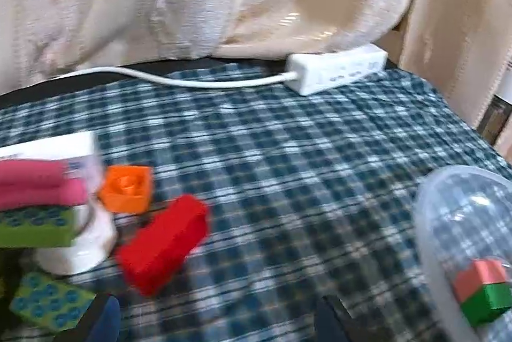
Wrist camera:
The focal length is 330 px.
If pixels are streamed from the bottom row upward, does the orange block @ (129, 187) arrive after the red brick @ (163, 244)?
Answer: yes
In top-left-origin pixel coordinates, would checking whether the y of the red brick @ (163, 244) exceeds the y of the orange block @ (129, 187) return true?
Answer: yes
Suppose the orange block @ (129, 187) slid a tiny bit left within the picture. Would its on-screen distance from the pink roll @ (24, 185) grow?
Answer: no
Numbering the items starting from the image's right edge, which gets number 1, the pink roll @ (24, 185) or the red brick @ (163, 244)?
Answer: the red brick
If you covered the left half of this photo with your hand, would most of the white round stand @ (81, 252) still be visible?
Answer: no
